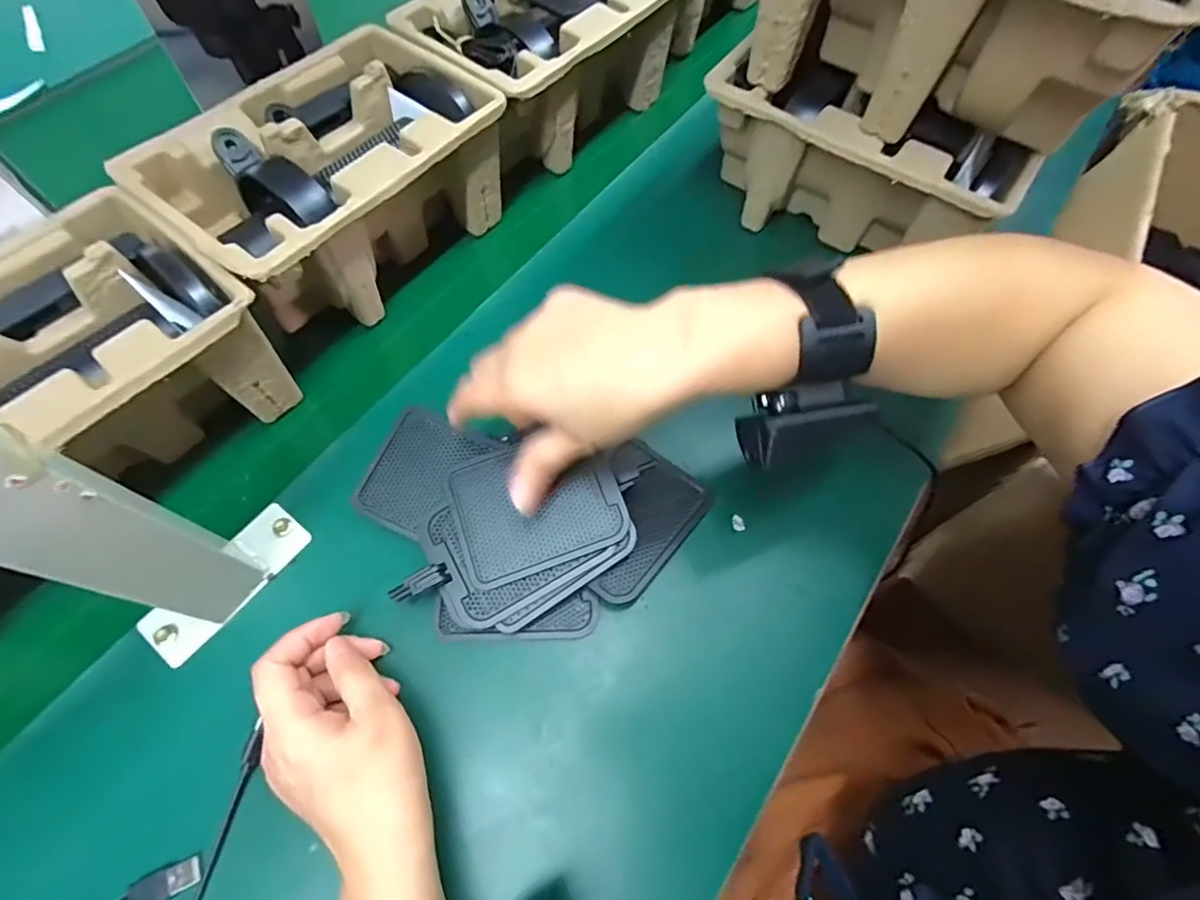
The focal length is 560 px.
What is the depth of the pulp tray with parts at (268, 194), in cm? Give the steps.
Edges: (206, 252), (504, 95)
True size ≈ 25.5 cm
Size in pixels = √((504 − 206)² + (252 − 95)²) = 337 px
Distance from the camera = focal length × true size / size in pixels = 560 × 25.5 / 337 = 42.4 cm
